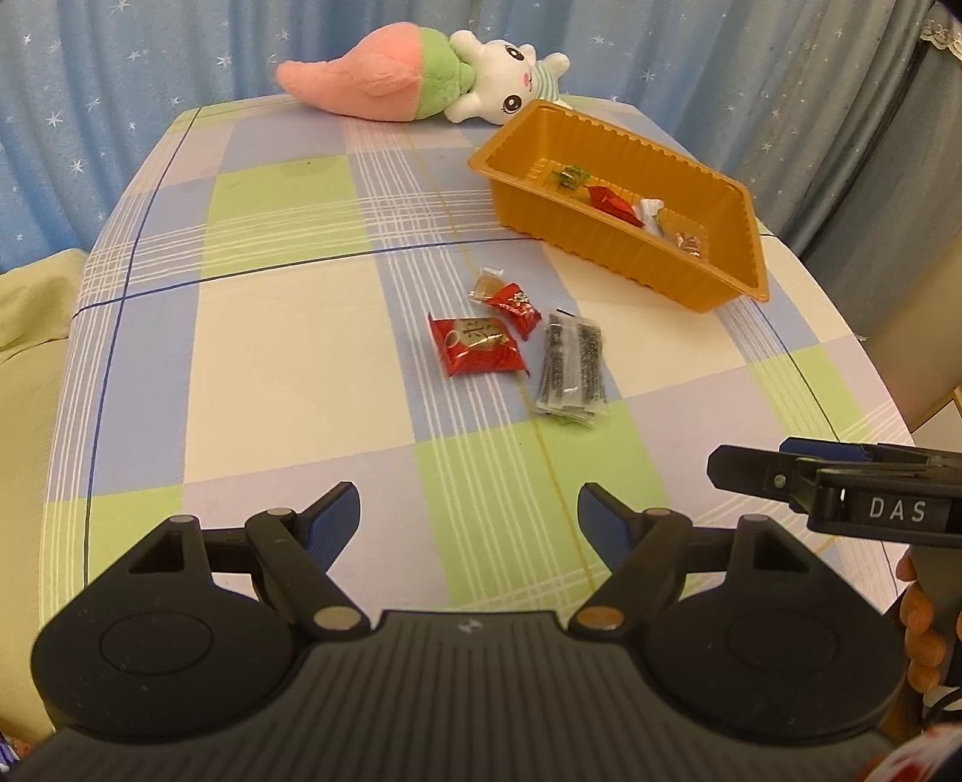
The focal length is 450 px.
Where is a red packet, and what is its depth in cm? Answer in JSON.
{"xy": [478, 346], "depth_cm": 28.0}
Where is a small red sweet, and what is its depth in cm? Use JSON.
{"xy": [514, 304], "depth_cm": 32.0}
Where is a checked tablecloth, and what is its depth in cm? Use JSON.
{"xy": [271, 361], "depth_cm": 28.7}
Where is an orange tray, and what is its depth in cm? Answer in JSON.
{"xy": [698, 277], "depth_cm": 33.6}
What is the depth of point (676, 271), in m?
0.345
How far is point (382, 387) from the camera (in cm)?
28.9
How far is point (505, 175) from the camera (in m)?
0.331
